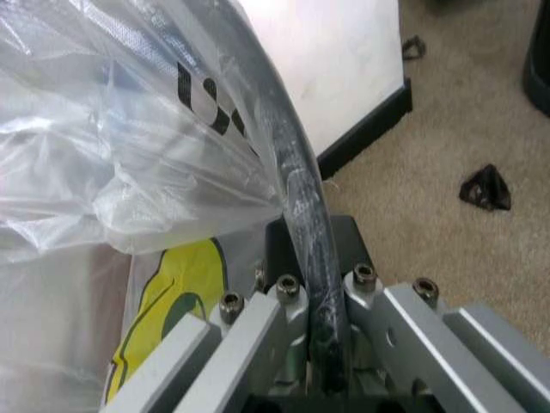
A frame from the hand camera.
Question: How far is pixel (534,60) away from pixel (306,116)? [inches] Tell me briefly.
Answer: Looks like 14.3 inches.

Question: How far is pixel (373,92) away from pixel (442,119)? [inches] Tell me briefly.
Answer: Looks like 5.4 inches.

Question: How far is pixel (455,77) away from pixel (537,118)? [inches] Tell me briefly.
Answer: Looks like 5.9 inches.

Question: In this picture, how far from the camera is pixel (534,60)? [inches] Tell me briefly.
Answer: About 17.1 inches from the camera.

